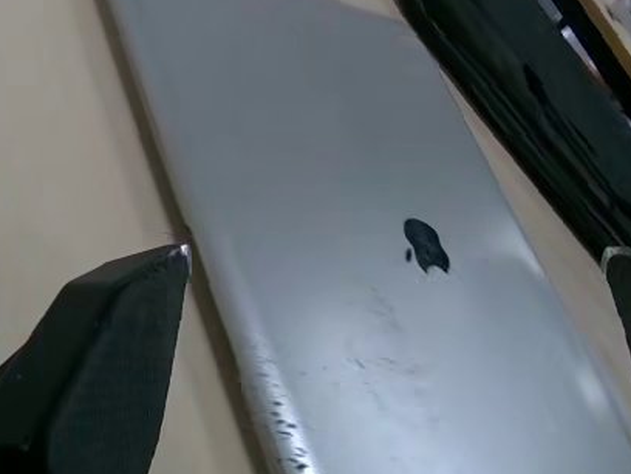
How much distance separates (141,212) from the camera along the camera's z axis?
182 mm

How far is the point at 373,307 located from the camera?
21.4 centimetres

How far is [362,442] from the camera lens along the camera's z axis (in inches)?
7.00

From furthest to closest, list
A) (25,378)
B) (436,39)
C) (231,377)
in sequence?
(436,39)
(231,377)
(25,378)

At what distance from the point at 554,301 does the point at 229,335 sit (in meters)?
0.219

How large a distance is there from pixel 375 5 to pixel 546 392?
0.905 feet

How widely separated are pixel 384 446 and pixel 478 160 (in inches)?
8.71

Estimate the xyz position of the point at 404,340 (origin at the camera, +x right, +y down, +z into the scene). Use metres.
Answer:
(0.031, 0.036, 0.216)

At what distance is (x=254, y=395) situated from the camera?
0.166m

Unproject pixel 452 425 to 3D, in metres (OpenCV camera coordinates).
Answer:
(0.047, 0.064, 0.209)

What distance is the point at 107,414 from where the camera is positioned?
7.1 centimetres

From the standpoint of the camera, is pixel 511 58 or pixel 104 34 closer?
pixel 104 34

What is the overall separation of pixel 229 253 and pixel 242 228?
1.2 cm

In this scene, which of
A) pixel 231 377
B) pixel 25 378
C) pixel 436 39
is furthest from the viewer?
pixel 436 39

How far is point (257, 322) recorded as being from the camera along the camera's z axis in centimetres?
17.5

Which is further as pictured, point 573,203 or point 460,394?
point 573,203

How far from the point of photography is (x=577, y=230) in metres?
0.475

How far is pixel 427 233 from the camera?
0.270 m

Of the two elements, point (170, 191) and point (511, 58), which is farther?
point (511, 58)

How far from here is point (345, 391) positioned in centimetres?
18.3

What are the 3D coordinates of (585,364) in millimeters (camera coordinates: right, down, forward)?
(140, 66, 313)

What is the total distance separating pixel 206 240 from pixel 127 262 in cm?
9.1

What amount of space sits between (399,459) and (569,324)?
187 millimetres
